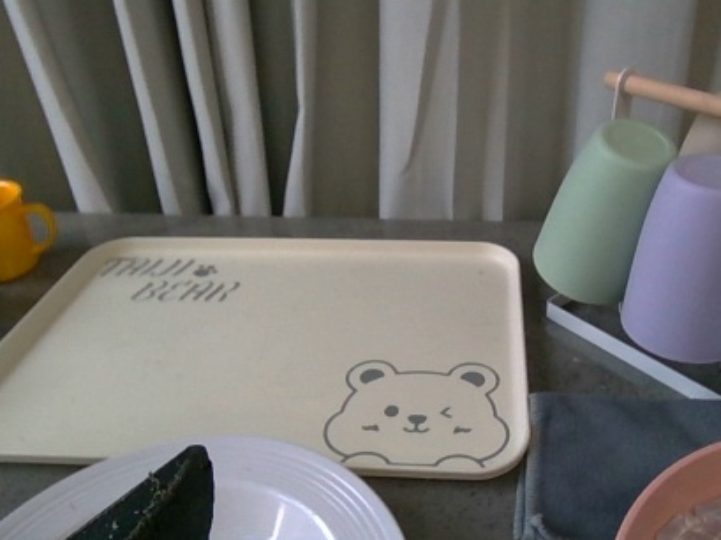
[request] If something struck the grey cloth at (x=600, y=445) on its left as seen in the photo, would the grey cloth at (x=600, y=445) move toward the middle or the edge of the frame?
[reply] the edge
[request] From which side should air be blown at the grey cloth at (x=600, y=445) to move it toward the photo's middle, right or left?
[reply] right
